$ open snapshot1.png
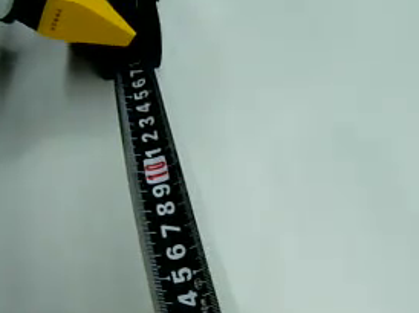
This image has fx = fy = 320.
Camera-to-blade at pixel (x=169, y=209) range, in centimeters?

13.1 cm.

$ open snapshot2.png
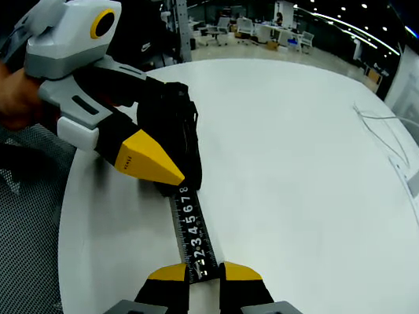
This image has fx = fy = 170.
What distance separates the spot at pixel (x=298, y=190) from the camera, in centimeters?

15.7 cm.

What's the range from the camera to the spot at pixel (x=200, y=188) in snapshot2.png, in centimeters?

15.7 cm.

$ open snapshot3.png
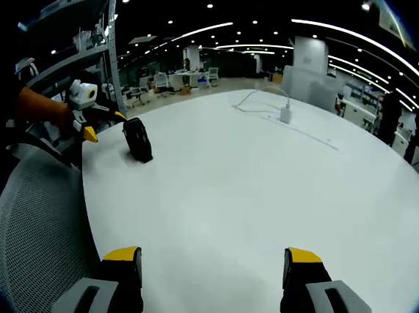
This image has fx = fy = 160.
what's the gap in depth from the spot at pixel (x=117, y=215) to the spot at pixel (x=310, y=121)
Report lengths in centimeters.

35.0 cm.

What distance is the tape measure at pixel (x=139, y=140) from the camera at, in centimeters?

31.6 cm.

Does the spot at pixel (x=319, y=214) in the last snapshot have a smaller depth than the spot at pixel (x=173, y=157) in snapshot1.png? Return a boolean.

False

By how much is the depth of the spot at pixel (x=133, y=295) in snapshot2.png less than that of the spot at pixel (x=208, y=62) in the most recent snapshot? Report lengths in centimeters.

465.6 cm.

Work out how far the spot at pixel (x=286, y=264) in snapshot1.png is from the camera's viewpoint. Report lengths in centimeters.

13.3 cm.

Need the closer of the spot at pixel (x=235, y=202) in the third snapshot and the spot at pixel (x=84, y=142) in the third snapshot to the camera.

The spot at pixel (x=235, y=202) in the third snapshot.

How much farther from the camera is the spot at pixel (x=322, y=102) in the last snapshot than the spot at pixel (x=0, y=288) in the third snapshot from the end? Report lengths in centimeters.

69.2 cm.

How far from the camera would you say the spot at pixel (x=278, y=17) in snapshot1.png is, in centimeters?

21.7 cm.

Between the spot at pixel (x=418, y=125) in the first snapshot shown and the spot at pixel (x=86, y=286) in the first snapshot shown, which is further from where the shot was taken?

The spot at pixel (x=418, y=125) in the first snapshot shown.

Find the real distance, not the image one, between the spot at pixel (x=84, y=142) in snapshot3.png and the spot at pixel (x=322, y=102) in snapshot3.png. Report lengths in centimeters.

133.8 cm.

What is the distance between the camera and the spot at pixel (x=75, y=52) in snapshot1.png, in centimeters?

20.8 cm.

